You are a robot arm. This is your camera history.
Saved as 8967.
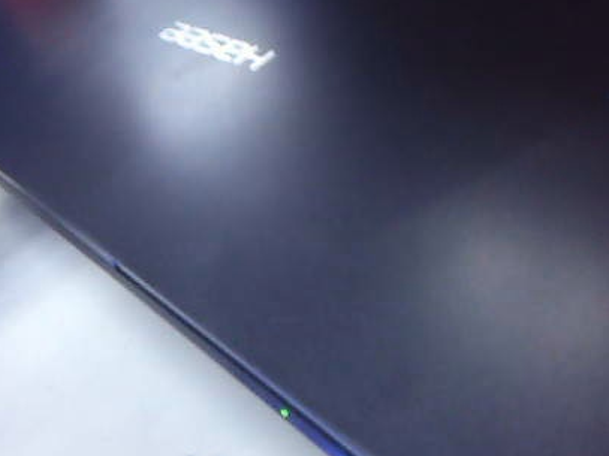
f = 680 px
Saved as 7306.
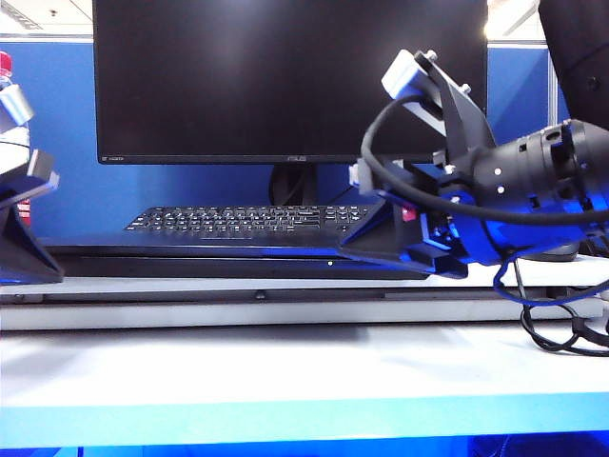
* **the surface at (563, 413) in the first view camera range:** 112 mm.
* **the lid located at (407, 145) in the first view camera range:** 166 mm.
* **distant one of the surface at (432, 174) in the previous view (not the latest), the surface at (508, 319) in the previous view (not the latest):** The surface at (432, 174) in the previous view (not the latest).
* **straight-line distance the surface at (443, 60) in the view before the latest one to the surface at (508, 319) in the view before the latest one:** 88 mm.
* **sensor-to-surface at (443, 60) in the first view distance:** 188 mm.
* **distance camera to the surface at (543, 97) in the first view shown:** 170 mm.
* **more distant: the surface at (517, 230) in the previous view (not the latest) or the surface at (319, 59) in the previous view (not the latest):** The surface at (319, 59) in the previous view (not the latest).
